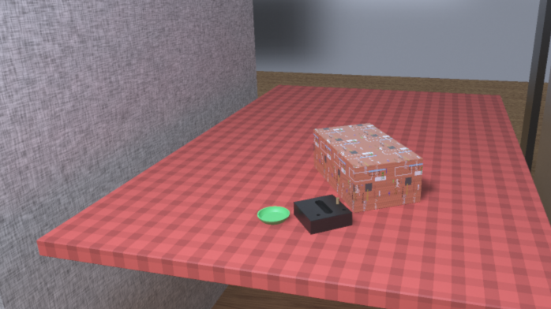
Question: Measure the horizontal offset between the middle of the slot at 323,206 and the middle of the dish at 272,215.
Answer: 84 millimeters

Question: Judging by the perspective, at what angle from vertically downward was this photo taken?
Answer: 70 deg

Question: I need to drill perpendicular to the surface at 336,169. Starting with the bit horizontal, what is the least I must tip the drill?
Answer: 0 deg

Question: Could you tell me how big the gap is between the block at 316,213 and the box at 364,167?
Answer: 23 millimeters

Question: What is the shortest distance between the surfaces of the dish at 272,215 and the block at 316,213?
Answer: 9 millimeters

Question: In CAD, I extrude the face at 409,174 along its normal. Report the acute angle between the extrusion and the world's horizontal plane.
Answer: 0 deg

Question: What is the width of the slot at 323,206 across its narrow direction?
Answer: 15 millimeters

